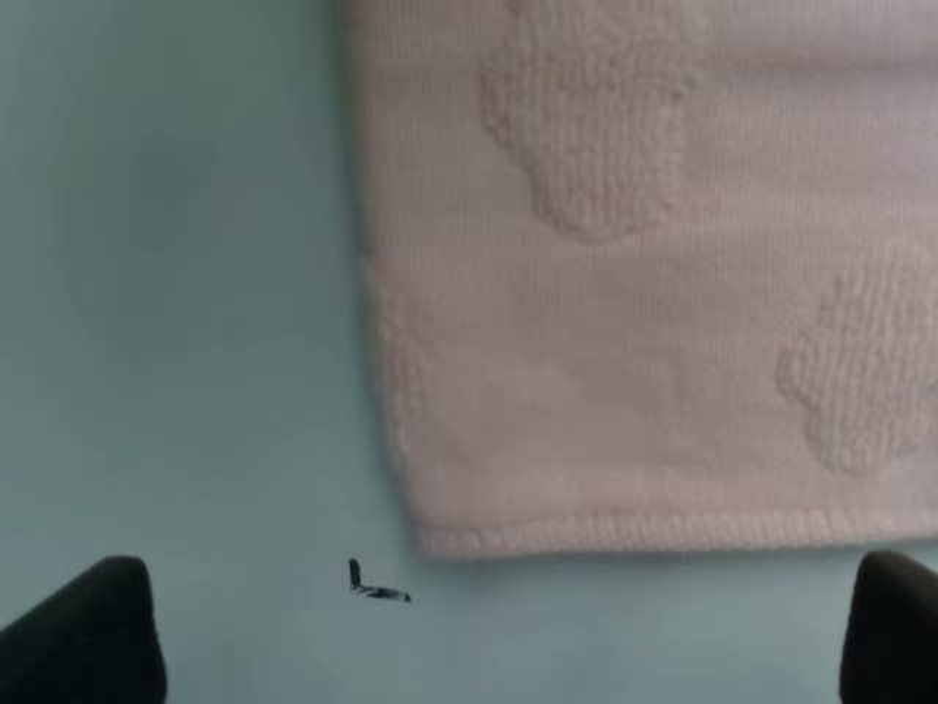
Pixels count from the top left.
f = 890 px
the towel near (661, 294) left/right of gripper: right
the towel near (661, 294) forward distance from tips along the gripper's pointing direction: 0.04 meters
